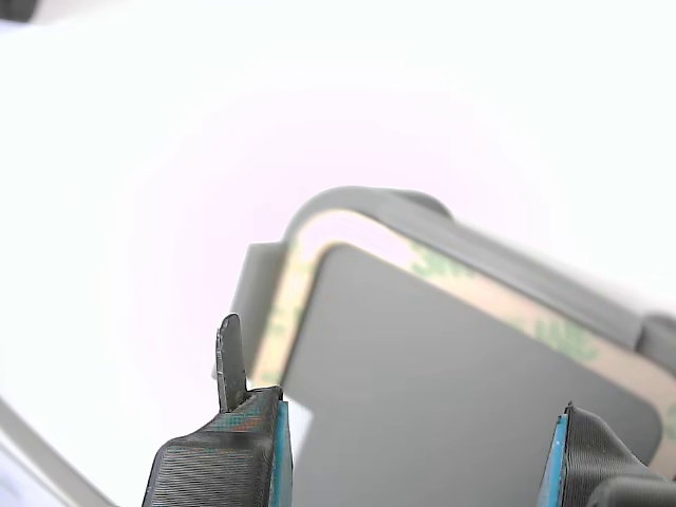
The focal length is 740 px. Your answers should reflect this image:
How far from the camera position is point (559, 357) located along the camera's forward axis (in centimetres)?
22.4

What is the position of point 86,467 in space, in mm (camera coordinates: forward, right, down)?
(408, -164, 122)

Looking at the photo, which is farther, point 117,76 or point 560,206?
point 117,76

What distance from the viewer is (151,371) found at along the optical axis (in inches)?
14.61

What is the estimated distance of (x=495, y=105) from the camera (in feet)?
0.908

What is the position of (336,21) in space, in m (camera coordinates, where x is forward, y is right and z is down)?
(0.300, -0.006, -0.108)

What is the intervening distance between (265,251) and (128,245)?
147 mm

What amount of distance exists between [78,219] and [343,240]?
0.202 meters

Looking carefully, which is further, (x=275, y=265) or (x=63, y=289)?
(x=63, y=289)

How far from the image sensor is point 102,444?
0.397m

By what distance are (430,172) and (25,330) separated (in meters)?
0.281

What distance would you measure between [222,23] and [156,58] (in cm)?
4.4

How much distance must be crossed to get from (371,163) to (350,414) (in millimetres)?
106

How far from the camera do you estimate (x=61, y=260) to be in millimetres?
395

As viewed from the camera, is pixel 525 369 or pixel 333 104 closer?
pixel 525 369

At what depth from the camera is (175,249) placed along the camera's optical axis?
1.162ft

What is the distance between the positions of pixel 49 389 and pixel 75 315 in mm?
61

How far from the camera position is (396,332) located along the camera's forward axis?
0.817ft

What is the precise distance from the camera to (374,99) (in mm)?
298

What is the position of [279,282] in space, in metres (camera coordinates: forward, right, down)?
(0.263, -0.025, 0.004)

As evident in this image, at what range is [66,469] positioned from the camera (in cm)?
41.6
